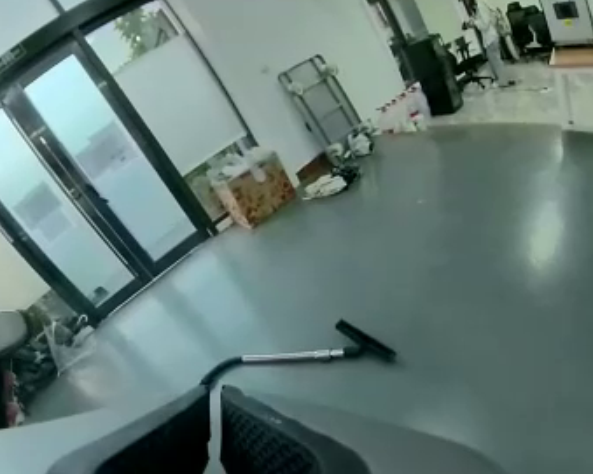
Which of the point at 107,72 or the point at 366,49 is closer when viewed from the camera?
the point at 107,72

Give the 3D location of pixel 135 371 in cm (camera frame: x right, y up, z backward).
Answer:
(-97.2, -85.6, -131.4)

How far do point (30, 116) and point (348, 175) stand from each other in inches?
113.30

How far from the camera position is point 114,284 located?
2149 millimetres

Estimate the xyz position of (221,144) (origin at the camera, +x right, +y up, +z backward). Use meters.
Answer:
(-0.738, 0.975, -2.597)

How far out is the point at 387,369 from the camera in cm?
89.2

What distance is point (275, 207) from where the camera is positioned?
8.316 feet

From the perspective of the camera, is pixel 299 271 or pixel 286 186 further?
pixel 286 186

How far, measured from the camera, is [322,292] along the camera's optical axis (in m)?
1.359

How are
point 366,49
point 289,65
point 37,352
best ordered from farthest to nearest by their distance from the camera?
point 366,49 > point 289,65 > point 37,352

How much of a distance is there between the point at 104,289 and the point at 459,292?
275.3cm

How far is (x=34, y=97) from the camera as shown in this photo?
4.769 feet

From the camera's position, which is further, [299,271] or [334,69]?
[334,69]

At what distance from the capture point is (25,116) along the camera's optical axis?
1436mm

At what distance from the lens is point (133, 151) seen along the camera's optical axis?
2.081 m

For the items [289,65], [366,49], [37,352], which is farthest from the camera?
[366,49]

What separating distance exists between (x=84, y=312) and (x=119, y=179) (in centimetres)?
138.9

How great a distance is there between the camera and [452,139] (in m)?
2.227

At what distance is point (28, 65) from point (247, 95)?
2.082m

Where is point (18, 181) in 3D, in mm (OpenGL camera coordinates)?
(-2372, 583, -1486)

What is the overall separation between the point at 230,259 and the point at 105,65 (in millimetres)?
2163

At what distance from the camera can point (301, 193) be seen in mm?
2630

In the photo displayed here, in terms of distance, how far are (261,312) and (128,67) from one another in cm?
248.8
